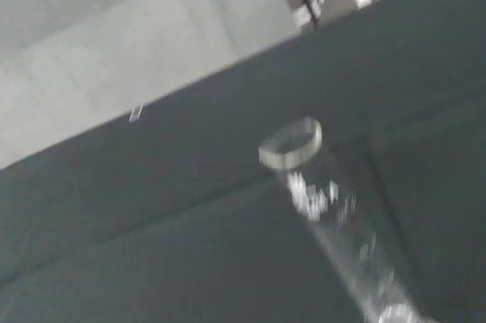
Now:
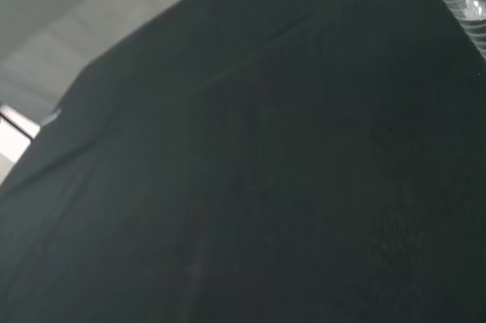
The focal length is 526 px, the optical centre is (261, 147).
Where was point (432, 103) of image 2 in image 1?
[349, 304]
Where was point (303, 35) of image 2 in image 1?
[233, 208]
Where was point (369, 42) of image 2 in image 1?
[293, 232]
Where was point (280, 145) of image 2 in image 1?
[226, 320]
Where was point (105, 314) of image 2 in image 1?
out of view
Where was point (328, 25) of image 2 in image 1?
[255, 204]
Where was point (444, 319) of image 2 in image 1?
out of view
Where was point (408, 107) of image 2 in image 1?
[331, 303]
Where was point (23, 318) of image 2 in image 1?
out of view
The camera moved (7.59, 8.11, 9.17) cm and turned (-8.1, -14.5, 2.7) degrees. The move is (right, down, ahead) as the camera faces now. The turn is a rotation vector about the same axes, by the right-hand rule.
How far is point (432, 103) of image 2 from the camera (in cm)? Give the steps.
In image 1: (349, 304)
Lens distortion: small
With the camera's turn undone = (349, 304) rotated by (8.1, 14.5, -2.7) degrees = (496, 227)
Shift in y = 227 − 103 = 124 px
Pixels from centre = 227 − 147 = 80 px
Depth = (focal length × move down − pixels from centre × move ahead) / shift = (526 × 8.11 − 80 × 9.17) / 124 = (4265.86 − 733.6) / 124 = 3532.26 / 124 = 28.5 cm
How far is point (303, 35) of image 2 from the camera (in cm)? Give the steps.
In image 1: (233, 208)
Lens distortion: small
With the camera's turn undone = (233, 208) rotated by (8.1, 14.5, -2.7) degrees = (369, 132)
Shift in y = 132 − 35 = 97 px
Pixels from centre = 132 − 147 = -15 px
Depth = (focal length × move down − pixels from centre × move ahead) / shift = (526 × 8.11 − (-15) × 9.17) / 97 = (4265.86 − (-137.55)) / 97 = 4403.41 / 97 = 45.4 cm
